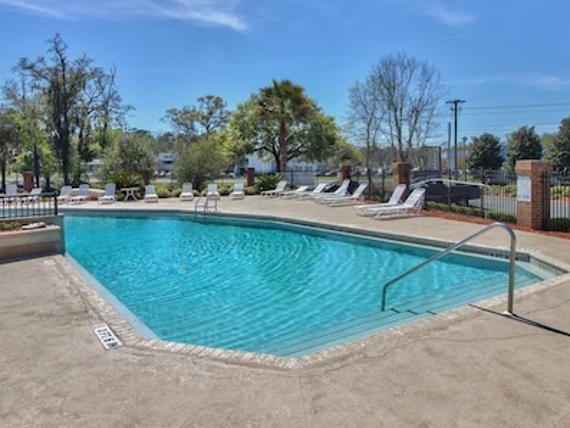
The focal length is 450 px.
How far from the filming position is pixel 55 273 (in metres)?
6.95

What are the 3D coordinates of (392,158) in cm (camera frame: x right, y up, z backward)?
(979, 521, -4260)

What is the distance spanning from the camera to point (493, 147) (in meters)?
41.5

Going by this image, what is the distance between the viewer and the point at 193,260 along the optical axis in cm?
988

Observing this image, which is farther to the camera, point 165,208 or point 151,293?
point 165,208

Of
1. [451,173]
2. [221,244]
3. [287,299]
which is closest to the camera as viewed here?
[287,299]

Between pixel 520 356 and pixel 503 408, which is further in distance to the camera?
pixel 520 356

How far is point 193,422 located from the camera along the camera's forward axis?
9.59 feet

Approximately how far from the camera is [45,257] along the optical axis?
820cm

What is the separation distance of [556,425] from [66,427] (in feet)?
9.94

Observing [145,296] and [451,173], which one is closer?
[145,296]

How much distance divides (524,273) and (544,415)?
5614 millimetres

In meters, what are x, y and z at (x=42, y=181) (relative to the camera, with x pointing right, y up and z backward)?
(-19.88, 2.63, -35.03)

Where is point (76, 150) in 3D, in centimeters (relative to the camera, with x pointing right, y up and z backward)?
(-1616, 495, -3325)

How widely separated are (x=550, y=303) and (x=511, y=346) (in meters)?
1.64

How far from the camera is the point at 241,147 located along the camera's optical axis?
108 ft

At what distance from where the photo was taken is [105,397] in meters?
3.21

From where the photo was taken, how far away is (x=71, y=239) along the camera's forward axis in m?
12.7

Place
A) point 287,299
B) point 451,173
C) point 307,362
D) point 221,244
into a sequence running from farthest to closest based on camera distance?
1. point 451,173
2. point 221,244
3. point 287,299
4. point 307,362

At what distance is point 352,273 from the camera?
28.9ft

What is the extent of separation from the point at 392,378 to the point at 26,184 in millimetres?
26183

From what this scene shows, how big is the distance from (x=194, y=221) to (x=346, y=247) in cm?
636

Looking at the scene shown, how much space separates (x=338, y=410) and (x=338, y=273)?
5.75m
